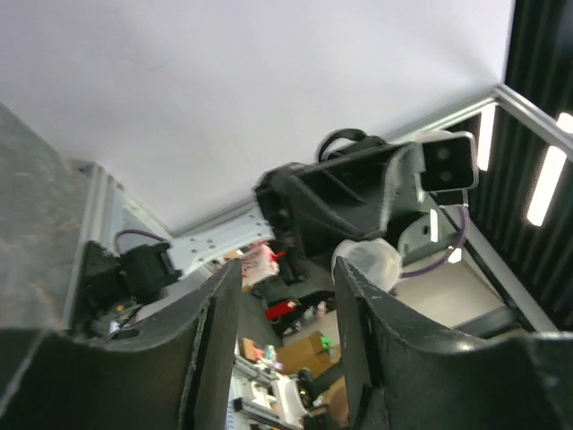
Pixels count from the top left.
The surface at (493, 322) and the surface at (544, 21) are 2.86 metres apart.
Straight-line distance, the surface at (485, 90) to the surface at (491, 224): 3.39 metres.
From the lens, the surface at (493, 322) is about 3.69 metres away.
Seen from the camera, the surface at (544, 21) lies at a depth of 2.14 metres.
In this photo, of the surface at (192, 55) and the surface at (81, 332), the more distant one is the surface at (192, 55).
In the real scene, the surface at (192, 55) and the surface at (81, 332) are separated by 0.50 metres, point to point.
